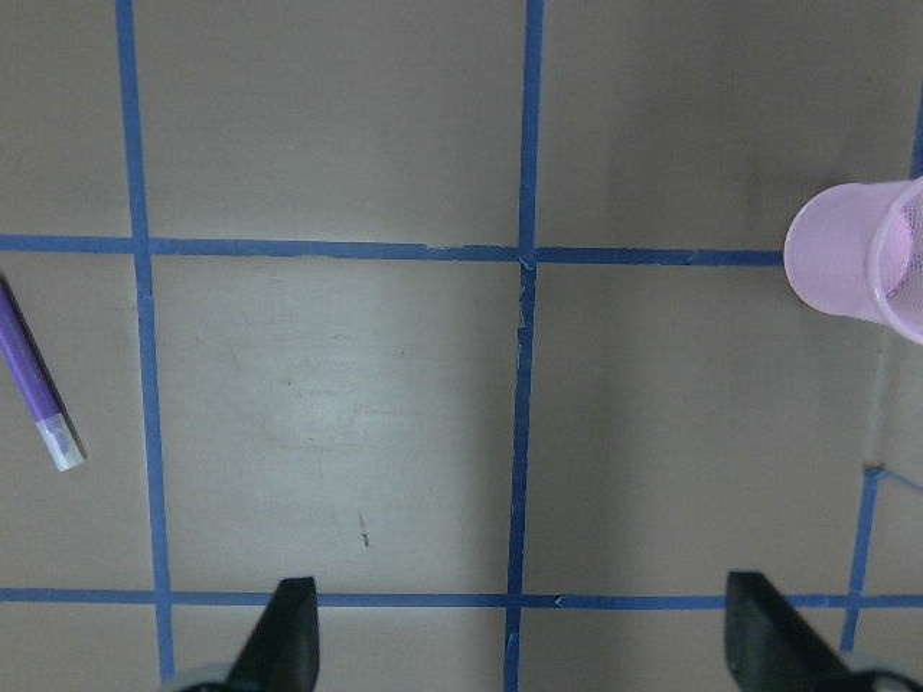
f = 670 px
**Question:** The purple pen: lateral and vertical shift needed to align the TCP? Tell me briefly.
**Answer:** Just 290 millimeters to the left and 14 millimeters up.

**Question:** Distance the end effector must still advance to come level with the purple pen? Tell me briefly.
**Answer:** Around 260 millimeters to go.

